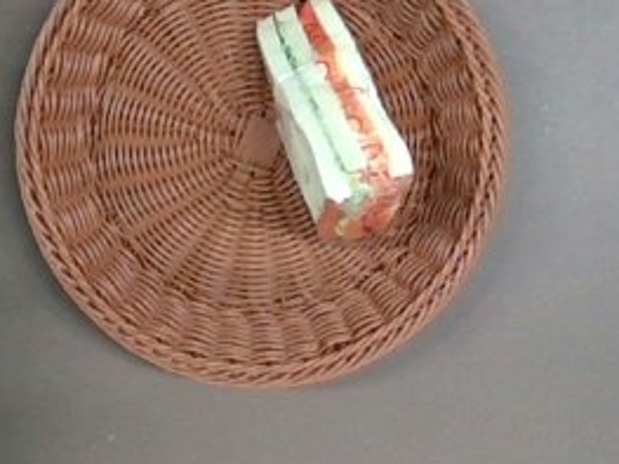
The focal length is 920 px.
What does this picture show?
It shows a wrapped, sandwich-like item lying in a round woven basket on a grey surface.

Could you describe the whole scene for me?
A round, reddish-brown woven basket sits on a plain grey surface, seen from above. Inside it, off to the right of the centre, lies a wrapped item that looks like a sandwich, with white layers and red and green filling. The basket is otherwise empty, and its top edge is cut off by the frame.

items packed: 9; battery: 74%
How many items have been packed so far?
So far, 9 items have been packed.

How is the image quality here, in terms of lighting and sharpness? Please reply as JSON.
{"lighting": "soft and fairly even", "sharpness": "slightly soft, low detail"}

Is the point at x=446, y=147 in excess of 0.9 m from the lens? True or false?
false

